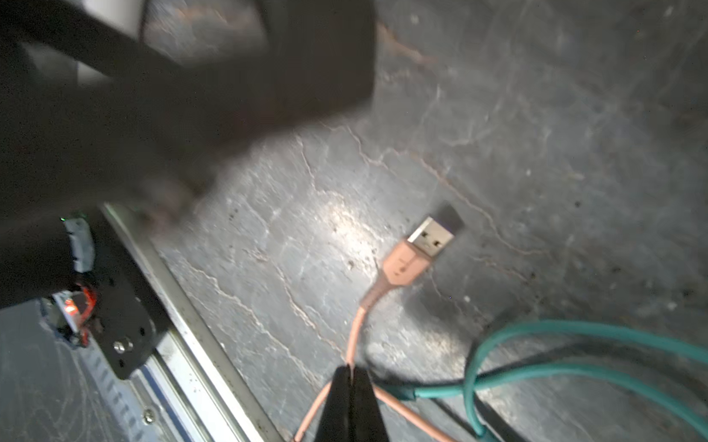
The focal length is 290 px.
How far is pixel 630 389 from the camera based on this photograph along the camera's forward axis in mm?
98

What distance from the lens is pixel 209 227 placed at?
0.167 meters

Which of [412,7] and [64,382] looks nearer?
[412,7]

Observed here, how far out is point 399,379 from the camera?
5.20 inches

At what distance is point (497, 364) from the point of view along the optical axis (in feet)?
0.375

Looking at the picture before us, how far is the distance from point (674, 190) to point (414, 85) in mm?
88

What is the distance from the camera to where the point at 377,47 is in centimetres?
11.6

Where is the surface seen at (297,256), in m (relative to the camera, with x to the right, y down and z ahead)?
(-0.029, 0.017, 0.145)

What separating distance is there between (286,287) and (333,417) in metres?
0.086

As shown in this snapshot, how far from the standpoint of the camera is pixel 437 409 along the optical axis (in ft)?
0.415

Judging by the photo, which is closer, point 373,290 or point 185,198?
point 373,290

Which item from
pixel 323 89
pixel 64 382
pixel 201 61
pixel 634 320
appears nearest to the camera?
pixel 634 320

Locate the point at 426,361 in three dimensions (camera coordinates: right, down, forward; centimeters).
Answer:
(3.2, 5.7, 12.6)

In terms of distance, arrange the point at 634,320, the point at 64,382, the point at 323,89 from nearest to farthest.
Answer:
the point at 634,320 < the point at 323,89 < the point at 64,382

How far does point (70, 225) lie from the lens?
0.629 feet

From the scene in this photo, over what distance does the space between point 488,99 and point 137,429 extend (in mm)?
309

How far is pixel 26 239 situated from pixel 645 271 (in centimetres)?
30.3

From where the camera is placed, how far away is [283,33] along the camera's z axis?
0.132 m

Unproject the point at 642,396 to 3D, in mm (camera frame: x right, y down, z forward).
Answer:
(97, 55, 97)

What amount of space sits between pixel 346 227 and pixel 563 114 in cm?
9.0

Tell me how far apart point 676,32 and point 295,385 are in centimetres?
19.8

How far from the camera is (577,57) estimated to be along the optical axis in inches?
3.62

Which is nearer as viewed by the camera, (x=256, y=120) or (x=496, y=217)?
(x=496, y=217)
